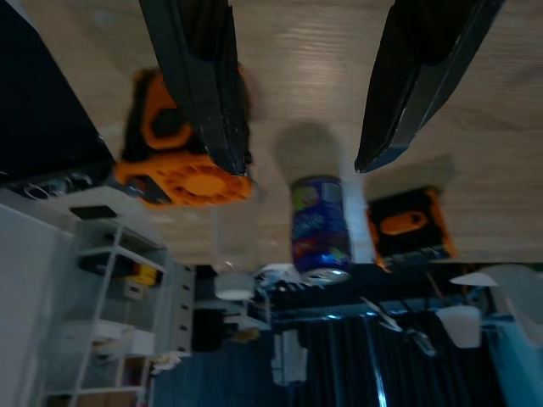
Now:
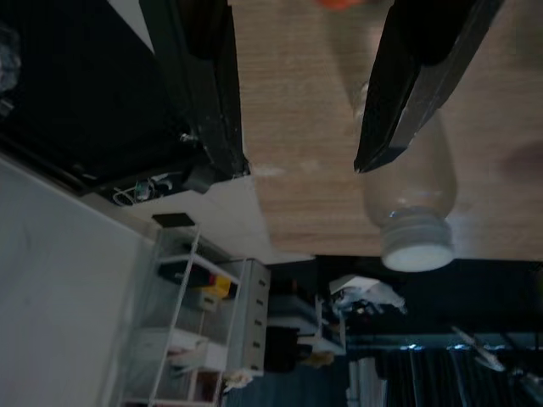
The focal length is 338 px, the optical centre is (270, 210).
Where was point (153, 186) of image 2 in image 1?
[71, 181]
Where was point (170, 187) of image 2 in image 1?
[89, 182]
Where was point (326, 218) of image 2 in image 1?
[210, 243]
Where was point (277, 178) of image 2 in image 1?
[166, 221]
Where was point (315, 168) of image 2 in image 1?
[192, 216]
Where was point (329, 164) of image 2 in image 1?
[202, 214]
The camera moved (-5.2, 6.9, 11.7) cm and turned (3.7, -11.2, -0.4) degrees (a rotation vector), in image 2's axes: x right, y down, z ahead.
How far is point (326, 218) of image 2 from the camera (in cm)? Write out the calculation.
In image 1: (210, 243)
Lens distortion: small
With the camera's turn undone = (210, 243) rotated by (-3.7, 11.2, 0.4) degrees = (276, 264)
Shift in x = 276 - 326 = -50 px
Pixels from centre = 276 - 270 = 6 px
Depth = (focal length * move right - pixels from centre * move ahead) / shift = (338 * (-5.2) - 6 * 11.7) / (-50) = (-1757.6 - 70.2) / (-50) = -1827.8 / (-50) = 36.6 cm
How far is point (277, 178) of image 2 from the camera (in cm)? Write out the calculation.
In image 1: (166, 221)
Lens distortion: small
With the camera's turn undone = (166, 221) rotated by (-3.7, 11.2, 0.4) degrees = (235, 242)
Shift in y = 242 - 178 = 64 px
Pixels from centre = 242 - 210 = 32 px
Depth = (focal length * move down - pixels from centre * move ahead) / shift = (338 * 6.9 - 32 * 11.7) / 64 = (2332.2 - 374.4) / 64 = 1957.8 / 64 = 30.6 cm
